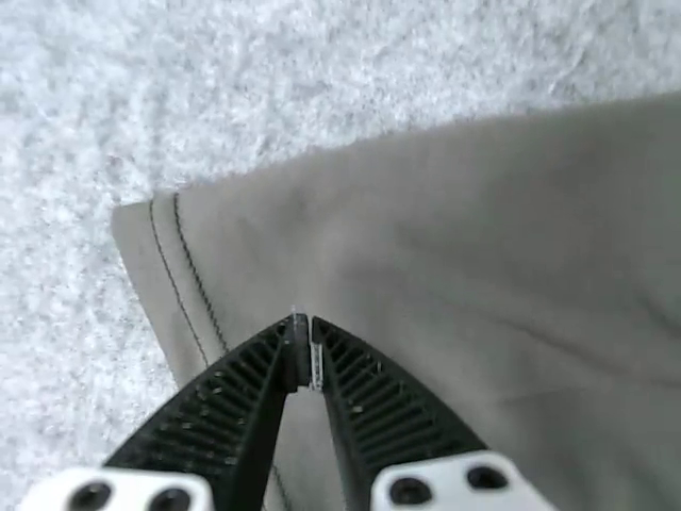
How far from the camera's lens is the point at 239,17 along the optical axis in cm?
13.9

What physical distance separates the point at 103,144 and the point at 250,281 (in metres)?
0.060

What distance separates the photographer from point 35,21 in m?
0.140

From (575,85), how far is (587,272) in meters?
0.055

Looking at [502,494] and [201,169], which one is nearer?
[502,494]

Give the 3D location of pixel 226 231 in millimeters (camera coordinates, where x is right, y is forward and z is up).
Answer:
(-29, 140, 5)

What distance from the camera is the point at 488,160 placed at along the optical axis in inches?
5.21

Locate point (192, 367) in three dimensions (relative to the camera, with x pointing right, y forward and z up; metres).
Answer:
(-0.040, 0.145, -0.035)

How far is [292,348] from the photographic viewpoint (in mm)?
118

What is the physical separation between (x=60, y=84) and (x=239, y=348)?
0.096m

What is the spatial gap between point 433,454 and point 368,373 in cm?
2.5

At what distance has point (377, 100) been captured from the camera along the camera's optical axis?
0.467ft

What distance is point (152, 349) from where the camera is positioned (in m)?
0.152

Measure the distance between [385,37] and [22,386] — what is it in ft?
0.510

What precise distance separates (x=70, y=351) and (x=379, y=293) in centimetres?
9.9

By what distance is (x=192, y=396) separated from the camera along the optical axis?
3.76 inches

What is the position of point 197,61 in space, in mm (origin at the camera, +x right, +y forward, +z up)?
(-38, 141, 55)

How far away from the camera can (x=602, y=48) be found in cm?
14.1

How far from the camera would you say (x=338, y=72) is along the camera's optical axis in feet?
0.464
